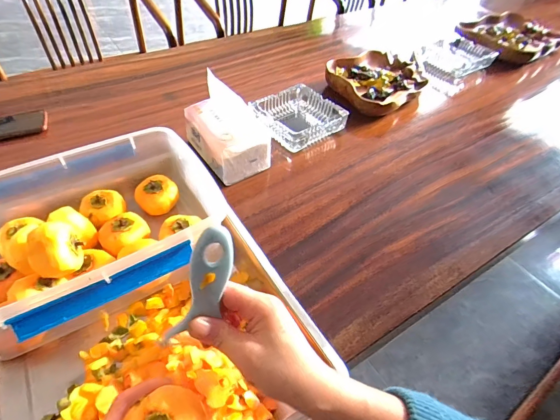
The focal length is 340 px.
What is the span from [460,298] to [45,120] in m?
1.438

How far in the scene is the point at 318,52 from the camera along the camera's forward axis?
0.977 metres

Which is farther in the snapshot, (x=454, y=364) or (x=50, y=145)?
(x=454, y=364)

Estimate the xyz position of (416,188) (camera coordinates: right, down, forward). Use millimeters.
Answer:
(243, -39, 613)

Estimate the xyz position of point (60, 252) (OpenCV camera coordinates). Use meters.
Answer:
(-0.231, 0.045, 0.345)

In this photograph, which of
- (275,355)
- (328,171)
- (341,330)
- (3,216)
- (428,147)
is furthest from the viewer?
(428,147)

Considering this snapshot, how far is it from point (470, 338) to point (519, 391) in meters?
0.212

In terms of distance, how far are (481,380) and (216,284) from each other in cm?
126.5

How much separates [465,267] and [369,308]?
168 millimetres

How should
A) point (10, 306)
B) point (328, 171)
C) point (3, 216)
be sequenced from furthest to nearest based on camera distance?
1. point (328, 171)
2. point (3, 216)
3. point (10, 306)

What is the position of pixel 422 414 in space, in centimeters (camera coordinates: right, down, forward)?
(11.2, 16.1, 27.1)

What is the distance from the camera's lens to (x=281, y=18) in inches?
72.89

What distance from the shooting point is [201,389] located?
318mm

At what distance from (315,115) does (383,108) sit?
0.495ft

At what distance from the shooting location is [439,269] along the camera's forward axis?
0.503 m

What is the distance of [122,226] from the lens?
446mm

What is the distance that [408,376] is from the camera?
1.131 metres

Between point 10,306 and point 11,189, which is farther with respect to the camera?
point 11,189

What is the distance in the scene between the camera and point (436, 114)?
85.4 cm

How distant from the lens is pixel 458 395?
1.125m

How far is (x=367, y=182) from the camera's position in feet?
1.997

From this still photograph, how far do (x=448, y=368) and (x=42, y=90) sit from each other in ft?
4.704

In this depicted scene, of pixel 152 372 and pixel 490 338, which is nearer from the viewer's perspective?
pixel 152 372
